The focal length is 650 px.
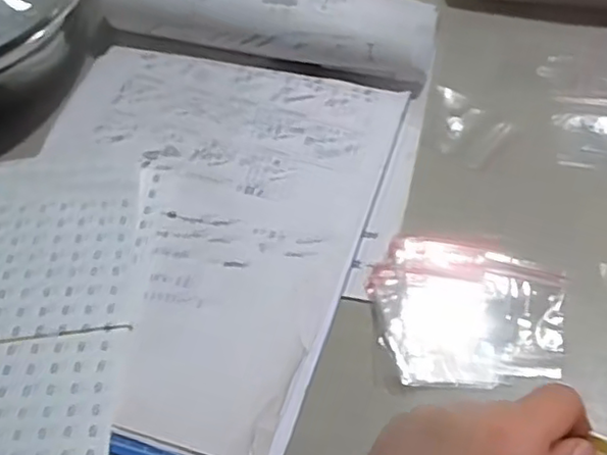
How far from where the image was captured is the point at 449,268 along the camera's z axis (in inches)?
14.28

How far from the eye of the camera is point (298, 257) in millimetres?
376

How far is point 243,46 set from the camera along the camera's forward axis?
45.0 cm

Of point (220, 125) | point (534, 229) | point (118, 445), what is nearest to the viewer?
point (118, 445)

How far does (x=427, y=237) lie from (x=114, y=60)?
0.25 m

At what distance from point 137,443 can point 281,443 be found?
7.2cm

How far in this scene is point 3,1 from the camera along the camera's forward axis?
44.2 cm

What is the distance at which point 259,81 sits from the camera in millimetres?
450

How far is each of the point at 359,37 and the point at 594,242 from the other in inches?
7.70

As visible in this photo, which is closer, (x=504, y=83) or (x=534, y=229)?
(x=534, y=229)

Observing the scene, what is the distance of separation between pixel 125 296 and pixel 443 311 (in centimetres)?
17.4

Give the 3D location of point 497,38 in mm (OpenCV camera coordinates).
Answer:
(141, -134, 477)

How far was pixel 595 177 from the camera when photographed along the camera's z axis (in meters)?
0.41

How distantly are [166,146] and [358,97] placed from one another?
4.97 inches

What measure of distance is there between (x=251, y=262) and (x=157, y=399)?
0.304ft

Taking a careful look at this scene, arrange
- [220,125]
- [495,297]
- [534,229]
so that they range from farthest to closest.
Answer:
[220,125]
[534,229]
[495,297]

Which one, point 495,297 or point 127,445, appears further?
point 495,297

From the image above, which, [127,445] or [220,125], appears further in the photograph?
[220,125]

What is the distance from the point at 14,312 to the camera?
0.36 meters

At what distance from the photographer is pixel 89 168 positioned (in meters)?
0.42

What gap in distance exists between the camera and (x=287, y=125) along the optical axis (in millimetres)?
429

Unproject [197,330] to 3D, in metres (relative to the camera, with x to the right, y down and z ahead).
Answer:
(-0.056, 0.057, 0.353)

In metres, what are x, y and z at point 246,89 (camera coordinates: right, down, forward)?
(-0.035, -0.087, 0.446)
